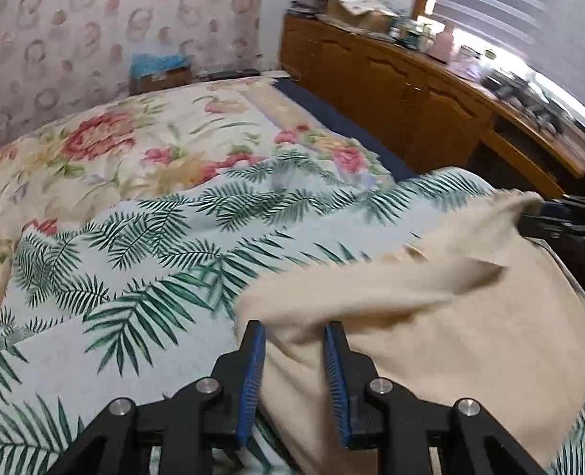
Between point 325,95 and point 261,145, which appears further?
point 325,95

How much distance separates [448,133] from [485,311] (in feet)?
3.921

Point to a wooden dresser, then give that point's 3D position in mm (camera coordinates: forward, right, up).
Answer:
(419, 95), at (1128, 570, 654)

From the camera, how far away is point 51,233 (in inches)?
18.59

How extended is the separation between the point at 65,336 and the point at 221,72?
189.8cm

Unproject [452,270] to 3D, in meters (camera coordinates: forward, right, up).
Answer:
(0.161, 0.099, -0.019)

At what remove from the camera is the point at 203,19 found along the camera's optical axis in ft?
4.375

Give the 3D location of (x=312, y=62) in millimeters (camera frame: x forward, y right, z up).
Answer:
(1617, 121, 1117)

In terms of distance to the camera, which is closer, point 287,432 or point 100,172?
point 287,432

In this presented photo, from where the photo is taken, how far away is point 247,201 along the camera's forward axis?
0.562m

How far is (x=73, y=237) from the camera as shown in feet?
1.390

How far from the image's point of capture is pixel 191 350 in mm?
141

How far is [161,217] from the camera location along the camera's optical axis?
0.491m

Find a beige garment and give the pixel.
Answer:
(467, 342)

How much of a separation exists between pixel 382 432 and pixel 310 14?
2.034 metres

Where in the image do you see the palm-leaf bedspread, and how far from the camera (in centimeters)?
(109, 319), 14.3 centimeters

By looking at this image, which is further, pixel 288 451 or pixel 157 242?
pixel 157 242

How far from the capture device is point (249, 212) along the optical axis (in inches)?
21.62

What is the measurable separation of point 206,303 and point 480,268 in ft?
0.567

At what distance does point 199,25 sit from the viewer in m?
1.353
